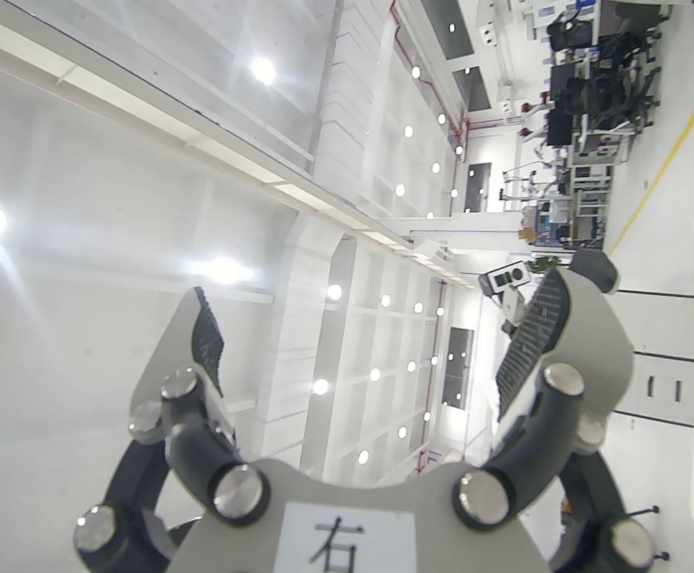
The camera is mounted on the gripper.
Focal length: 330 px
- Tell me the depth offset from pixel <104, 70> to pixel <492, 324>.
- 4.93 meters.
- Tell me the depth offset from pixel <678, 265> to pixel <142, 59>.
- 0.81 meters.
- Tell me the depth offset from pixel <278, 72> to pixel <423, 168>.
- 2.66 meters.
